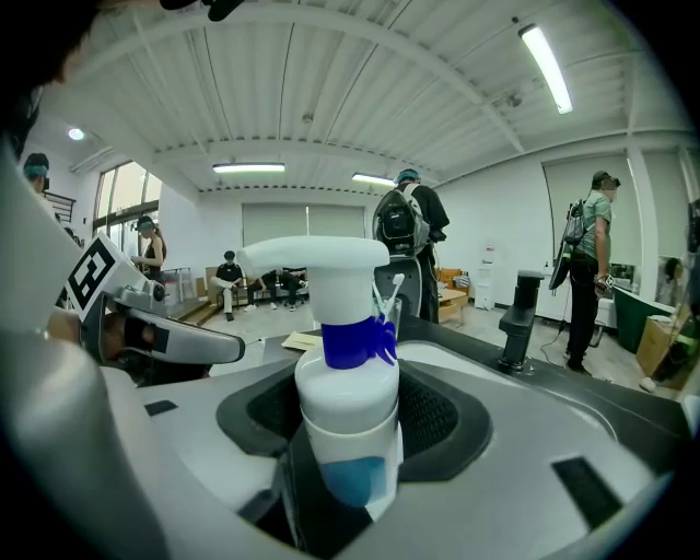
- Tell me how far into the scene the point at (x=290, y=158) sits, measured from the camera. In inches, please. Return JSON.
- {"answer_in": 99}
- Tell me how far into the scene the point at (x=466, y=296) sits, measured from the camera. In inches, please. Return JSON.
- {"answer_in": 76}
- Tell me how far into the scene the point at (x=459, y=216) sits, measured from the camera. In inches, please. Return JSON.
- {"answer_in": 120}
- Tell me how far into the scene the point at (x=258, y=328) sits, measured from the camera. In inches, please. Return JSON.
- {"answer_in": 93}
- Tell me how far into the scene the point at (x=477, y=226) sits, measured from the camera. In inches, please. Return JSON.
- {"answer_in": 108}
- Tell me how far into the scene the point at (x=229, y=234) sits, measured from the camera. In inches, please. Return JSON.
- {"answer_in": 137}
